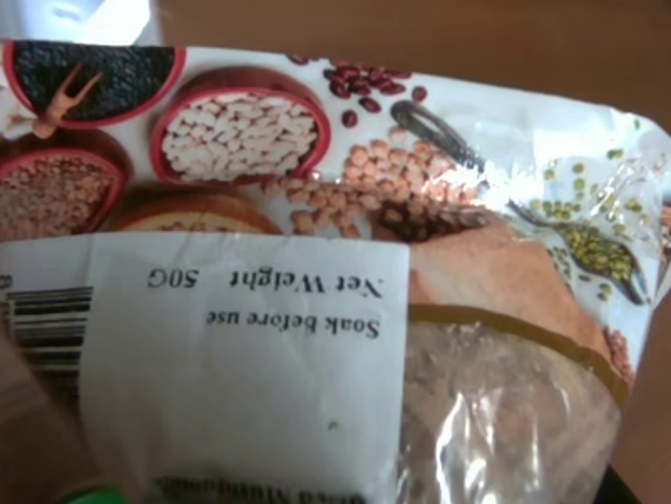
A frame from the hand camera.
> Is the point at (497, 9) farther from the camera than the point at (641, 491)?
yes
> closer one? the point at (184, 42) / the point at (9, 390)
the point at (9, 390)
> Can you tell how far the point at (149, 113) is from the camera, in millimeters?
91 millimetres
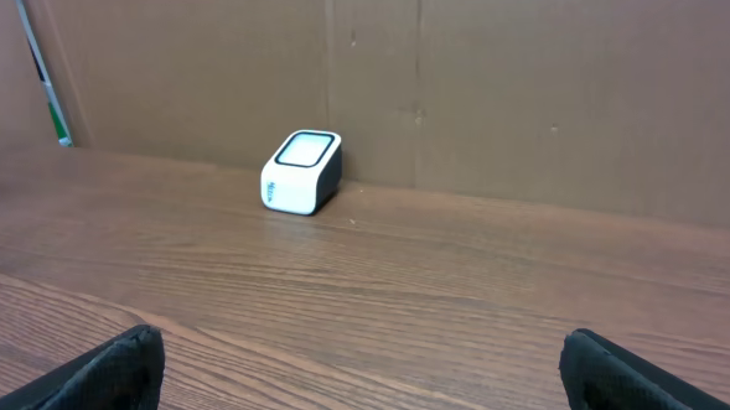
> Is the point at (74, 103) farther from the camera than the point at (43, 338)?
yes
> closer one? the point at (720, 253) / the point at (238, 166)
the point at (720, 253)
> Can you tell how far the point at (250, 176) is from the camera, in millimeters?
716 millimetres
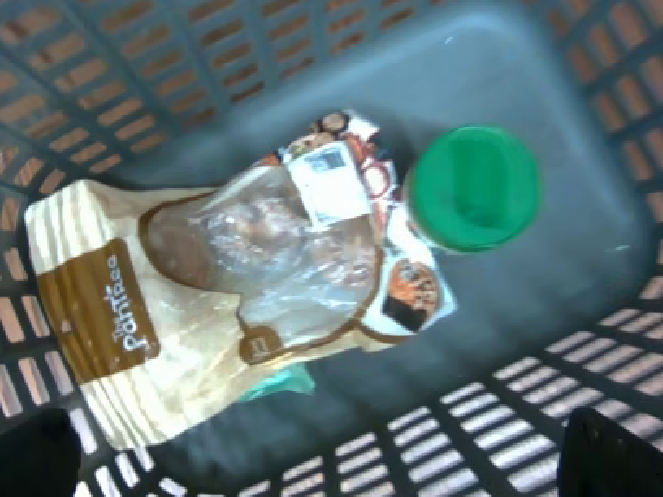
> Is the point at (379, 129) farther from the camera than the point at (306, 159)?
yes
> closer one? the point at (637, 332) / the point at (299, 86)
the point at (637, 332)
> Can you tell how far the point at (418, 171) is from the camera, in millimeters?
284 millimetres
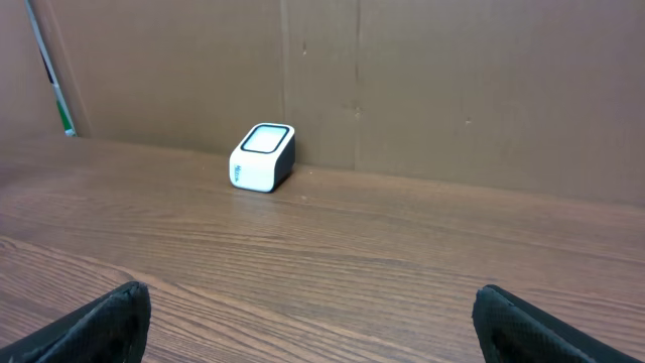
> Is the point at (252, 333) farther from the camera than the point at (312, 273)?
no
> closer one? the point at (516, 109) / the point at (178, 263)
the point at (178, 263)
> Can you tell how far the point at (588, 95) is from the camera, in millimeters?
483 millimetres
